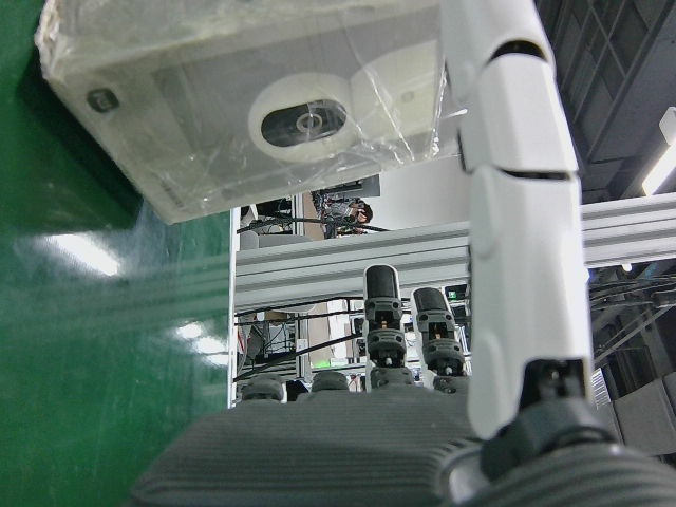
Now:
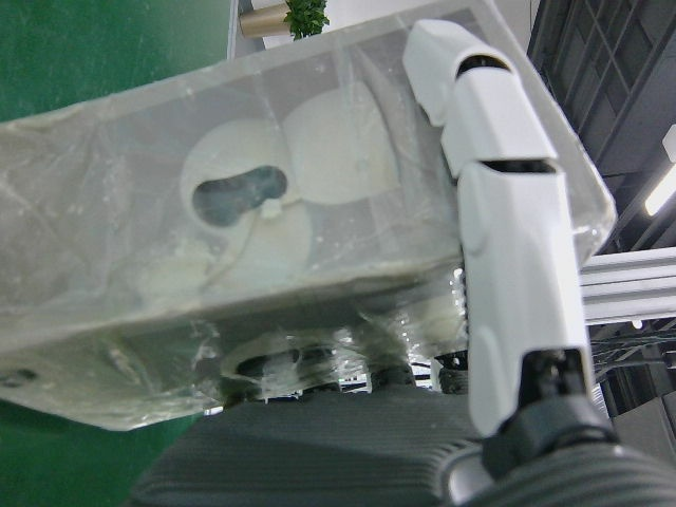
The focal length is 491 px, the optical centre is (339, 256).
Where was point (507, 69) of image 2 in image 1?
moved
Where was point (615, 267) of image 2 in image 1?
[610, 213]
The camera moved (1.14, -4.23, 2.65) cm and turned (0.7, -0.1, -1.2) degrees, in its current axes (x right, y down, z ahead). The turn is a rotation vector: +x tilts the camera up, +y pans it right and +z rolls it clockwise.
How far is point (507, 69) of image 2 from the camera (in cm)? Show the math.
In image 1: it moved, so can't triangulate
Depth by eye ≈ 11.4 cm
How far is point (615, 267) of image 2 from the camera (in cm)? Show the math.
In image 1: (610, 213)
Lens distortion: small
Without the rotation = (610, 213) rotated by (-0.7, 0.1, 1.2) degrees = (612, 225)
Shift in y = 225 − 267 = -42 px
Pixels from centre = 225 − 256 = -31 px
Depth = (focal length × move down − pixels from centre × move ahead) ÷ shift = (491 × (-4.23) − (-31) × 2.65) ÷ (-42) = (-2076.93 − (-82.15)) ÷ (-42) = -1994.78 ÷ (-42) = 47.5 cm
